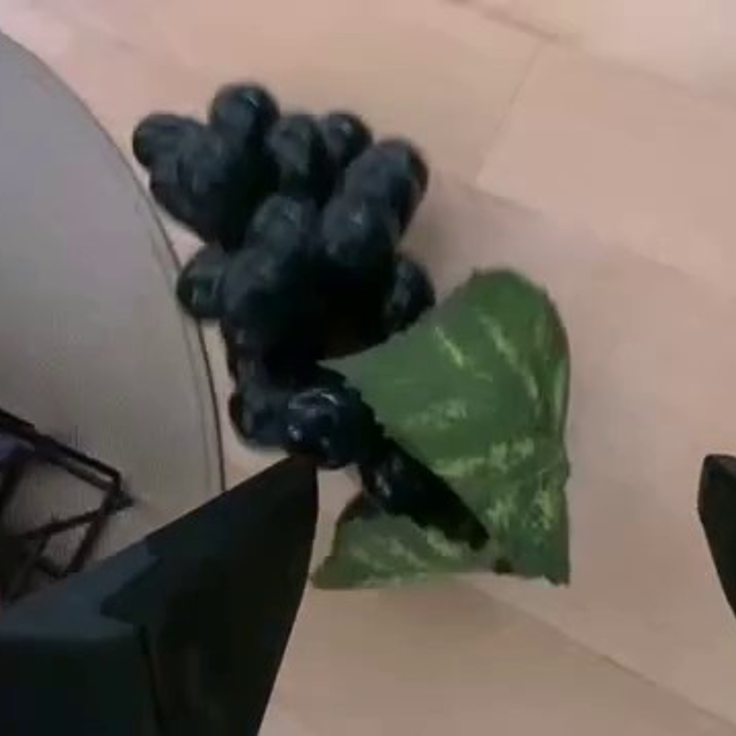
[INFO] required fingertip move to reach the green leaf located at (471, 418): Left by 0.01 m, up by 0.01 m, forward by 0.01 m.
